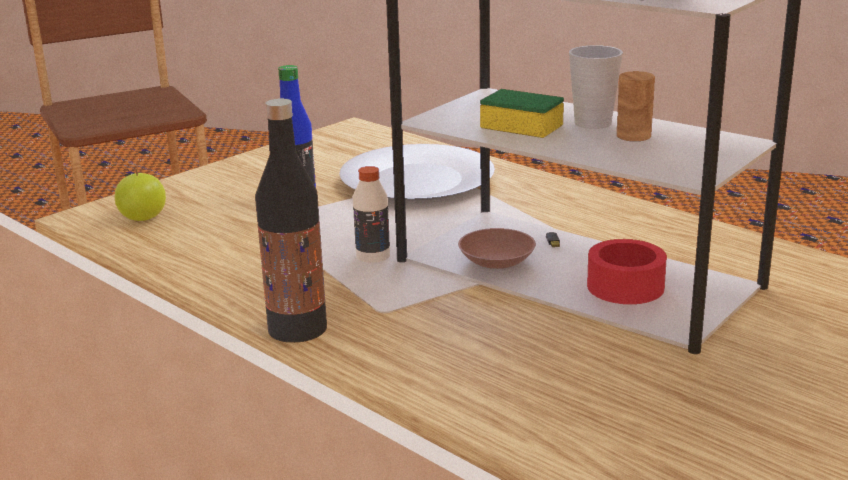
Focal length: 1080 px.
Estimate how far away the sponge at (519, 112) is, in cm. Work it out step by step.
Real size ≈ 11.1 cm
Endpoints: (480, 107), (563, 119)
Size in pixels = √((563 − 480)² + (119 − 107)²) = 84 px
Depth = focal length × real size / size in pixels = 1080 × 11.1 / 84 = 142.7 cm
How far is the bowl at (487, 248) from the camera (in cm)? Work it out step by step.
Real size ≈ 10.5 cm
Endpoints: (460, 248), (534, 248)
Size in pixels = 534 − 460 = 74 px
Depth = focal length × real size / size in pixels = 1080 × 10.5 / 74 = 153.2 cm
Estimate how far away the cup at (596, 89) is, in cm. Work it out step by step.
Real size ≈ 11.4 cm
Endpoints: (596, 45), (596, 128)
Size in pixels = 128 − 45 = 83 px
Depth = focal length × real size / size in pixels = 1080 × 11.4 / 83 = 148.3 cm
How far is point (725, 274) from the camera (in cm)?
148.4
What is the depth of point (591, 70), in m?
1.400
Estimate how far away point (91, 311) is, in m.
1.325
